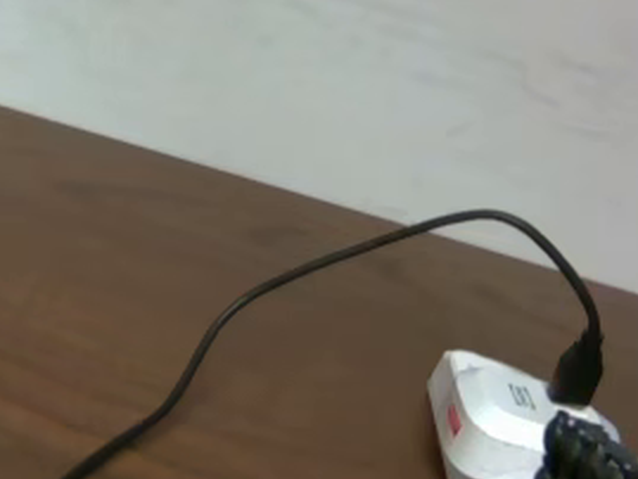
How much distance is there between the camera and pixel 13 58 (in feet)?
1.888

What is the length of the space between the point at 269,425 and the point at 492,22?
1.136 feet

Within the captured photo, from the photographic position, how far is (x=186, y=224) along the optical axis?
1.718 feet

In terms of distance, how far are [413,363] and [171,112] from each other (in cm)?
27.3

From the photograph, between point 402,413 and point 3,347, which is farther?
point 402,413

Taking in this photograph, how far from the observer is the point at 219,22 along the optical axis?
569 millimetres

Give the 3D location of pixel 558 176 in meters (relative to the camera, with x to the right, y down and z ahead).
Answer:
(0.172, -0.047, 0.631)

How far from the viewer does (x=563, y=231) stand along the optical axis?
0.652m

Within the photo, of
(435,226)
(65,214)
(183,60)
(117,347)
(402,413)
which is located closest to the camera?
(117,347)

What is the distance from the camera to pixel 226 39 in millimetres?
575

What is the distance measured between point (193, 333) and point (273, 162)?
0.766ft

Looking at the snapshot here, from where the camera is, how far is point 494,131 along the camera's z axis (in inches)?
24.20

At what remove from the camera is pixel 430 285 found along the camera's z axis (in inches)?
22.09

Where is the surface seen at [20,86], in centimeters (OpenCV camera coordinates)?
(-23.9, -12.4, 58.5)

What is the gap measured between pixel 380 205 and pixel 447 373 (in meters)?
0.250

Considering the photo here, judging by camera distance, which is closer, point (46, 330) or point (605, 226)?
point (46, 330)

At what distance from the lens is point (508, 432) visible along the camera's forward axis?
0.345 meters

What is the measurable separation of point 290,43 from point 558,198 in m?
0.235

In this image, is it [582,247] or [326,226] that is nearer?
[326,226]

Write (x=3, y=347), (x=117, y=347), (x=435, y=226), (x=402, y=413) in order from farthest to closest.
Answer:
(x=435, y=226) > (x=402, y=413) > (x=117, y=347) > (x=3, y=347)

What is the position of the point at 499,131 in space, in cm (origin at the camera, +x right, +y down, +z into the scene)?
(12.7, -8.0, 61.5)

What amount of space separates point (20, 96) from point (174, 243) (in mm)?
210

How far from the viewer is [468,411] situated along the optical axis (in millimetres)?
355
